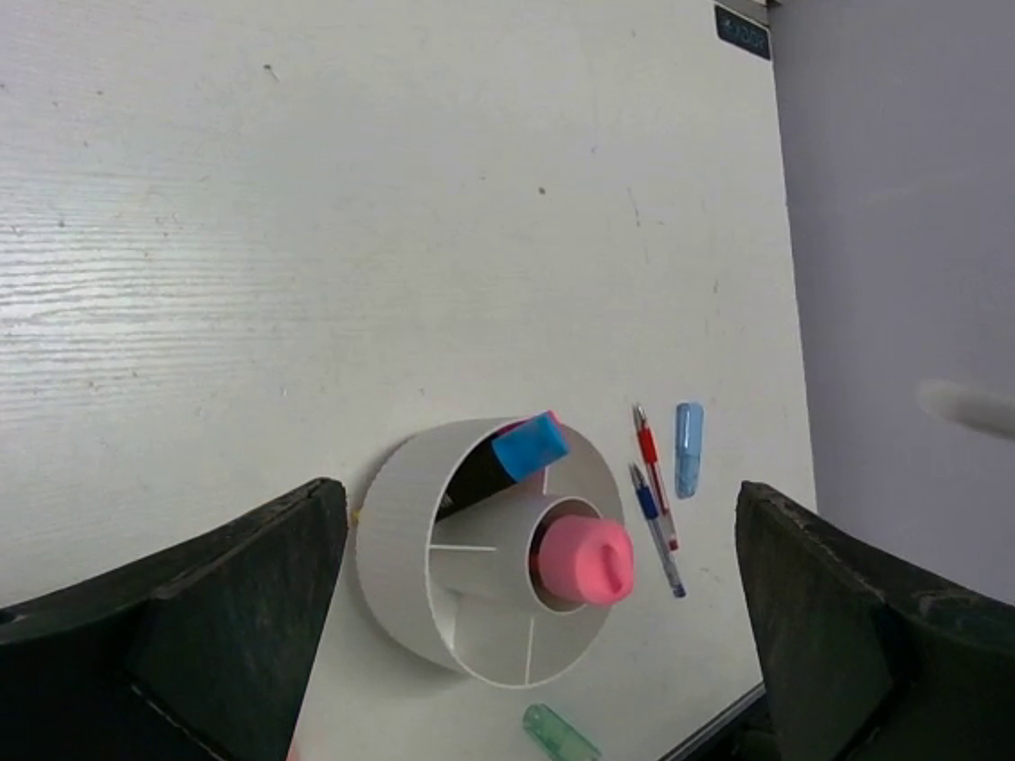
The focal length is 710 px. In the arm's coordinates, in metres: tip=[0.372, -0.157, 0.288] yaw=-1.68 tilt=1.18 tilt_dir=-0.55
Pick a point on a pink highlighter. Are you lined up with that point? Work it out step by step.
Pink highlighter: pixel (582, 564)
Spot straight below the gripper: (140, 490)
Gap right in the picture: about 0.149 m
Gap up in the picture: about -0.033 m
Picture right, in the arm's axes = (cos(yaw), sin(yaw)) = (cos(-1.68), sin(-1.68)) = (-0.109, -0.994)
Picture up, in the arm's axes = (-sin(yaw), cos(yaw)) = (0.994, -0.109)
Move = gap right * picture right + gap up * picture up = 0.149 * (-0.109, -0.994) + (-0.033) * (0.994, -0.109) = (-0.049, -0.145) m
Goal = tip + move = (0.372, -0.157) + (-0.049, -0.145) = (0.323, -0.302) m
Distance to move = sqrt((-0.049)^2 + (-0.145)^2) = 0.153 m
Lined up (within 0.02 m)? 0.153 >= 0.02, so no
